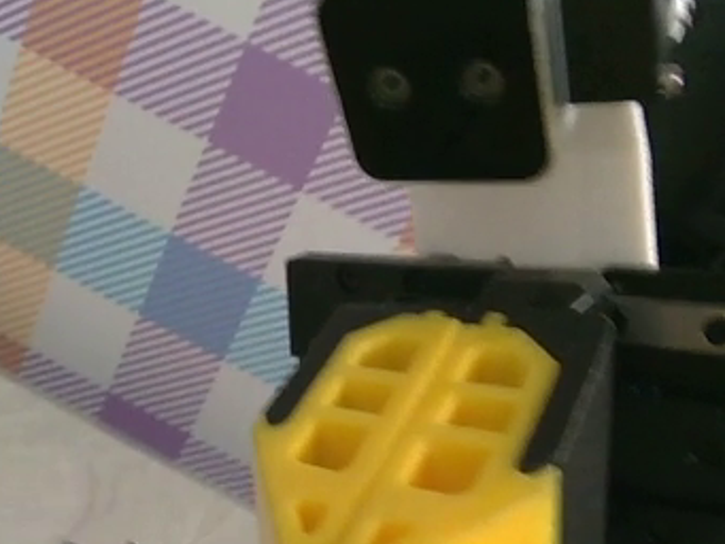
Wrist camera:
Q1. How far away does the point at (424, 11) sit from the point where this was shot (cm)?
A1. Seen from the camera, the point at (424, 11) lies at a depth of 14.7 cm.

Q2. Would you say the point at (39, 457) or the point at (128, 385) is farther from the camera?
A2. Measured from the camera, the farther of the point at (39, 457) and the point at (128, 385) is the point at (128, 385).

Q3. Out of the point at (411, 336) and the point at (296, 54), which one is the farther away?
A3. Of the point at (411, 336) and the point at (296, 54), the more distant from the viewpoint is the point at (296, 54).

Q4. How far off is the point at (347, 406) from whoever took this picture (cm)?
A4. Along the camera's viewing axis, the point at (347, 406) is 14.1 cm out.

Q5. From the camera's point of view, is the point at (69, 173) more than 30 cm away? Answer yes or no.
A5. yes

